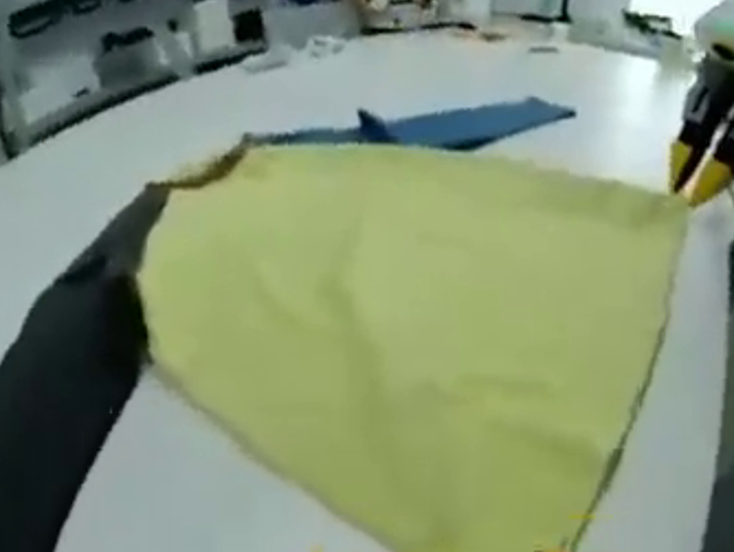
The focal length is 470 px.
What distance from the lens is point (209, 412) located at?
0.201 metres

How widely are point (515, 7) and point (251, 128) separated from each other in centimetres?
560.9

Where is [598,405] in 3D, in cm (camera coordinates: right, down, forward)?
(10.2, 5.7, 18.4)

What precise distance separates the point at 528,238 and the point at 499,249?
27 millimetres

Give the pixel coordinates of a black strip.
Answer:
(25,454)

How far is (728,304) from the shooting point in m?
0.254

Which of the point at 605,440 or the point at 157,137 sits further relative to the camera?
the point at 157,137

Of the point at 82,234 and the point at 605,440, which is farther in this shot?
the point at 82,234

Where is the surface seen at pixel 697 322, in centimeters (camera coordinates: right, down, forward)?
(19.4, 2.3, 22.6)

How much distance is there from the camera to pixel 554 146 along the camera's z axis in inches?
18.50

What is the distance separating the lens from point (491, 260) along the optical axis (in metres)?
0.283

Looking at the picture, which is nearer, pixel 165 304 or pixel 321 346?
pixel 321 346

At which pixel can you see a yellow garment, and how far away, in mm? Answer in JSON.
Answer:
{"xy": [420, 322], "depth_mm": 240}

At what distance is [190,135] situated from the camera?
59.5 cm

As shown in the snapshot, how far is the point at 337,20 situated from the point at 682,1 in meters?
4.776

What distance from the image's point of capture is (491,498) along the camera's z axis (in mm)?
153

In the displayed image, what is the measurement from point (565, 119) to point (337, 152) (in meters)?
0.334

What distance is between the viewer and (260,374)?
21.7cm

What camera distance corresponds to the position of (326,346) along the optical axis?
0.230m
